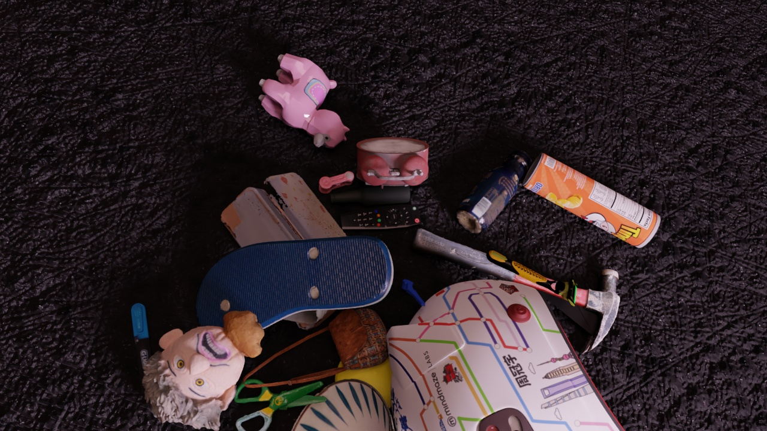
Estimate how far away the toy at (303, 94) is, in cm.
88.1
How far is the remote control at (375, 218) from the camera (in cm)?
85.0
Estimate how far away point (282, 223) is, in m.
0.752
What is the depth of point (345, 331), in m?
0.704
